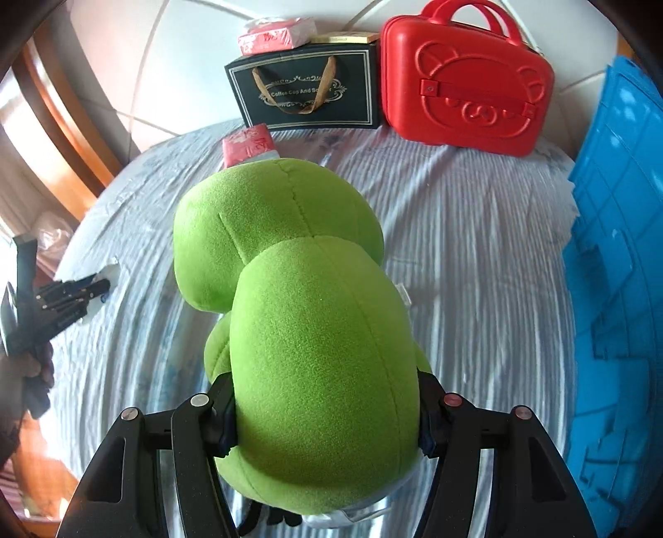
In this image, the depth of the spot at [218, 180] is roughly 10.8 cm.
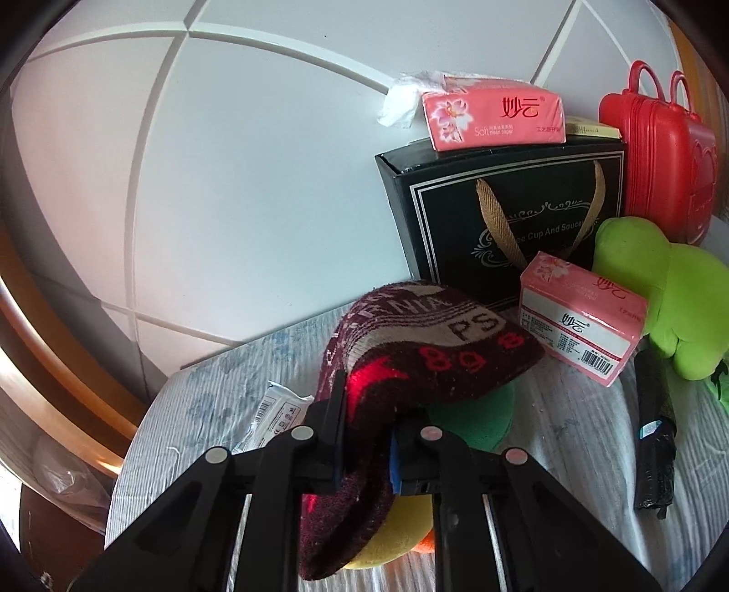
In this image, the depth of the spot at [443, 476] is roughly 6.0 cm.
